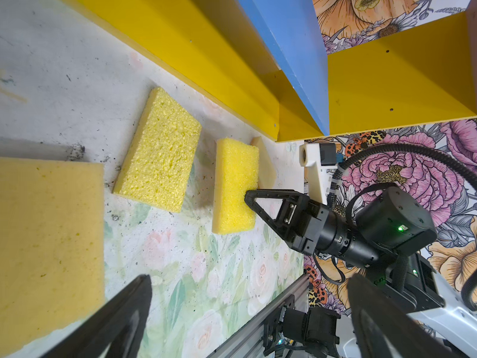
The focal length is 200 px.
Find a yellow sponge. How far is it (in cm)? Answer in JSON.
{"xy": [155, 171], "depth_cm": 22.2}
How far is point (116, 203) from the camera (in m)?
0.20
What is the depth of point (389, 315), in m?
0.07
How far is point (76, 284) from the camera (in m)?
0.15
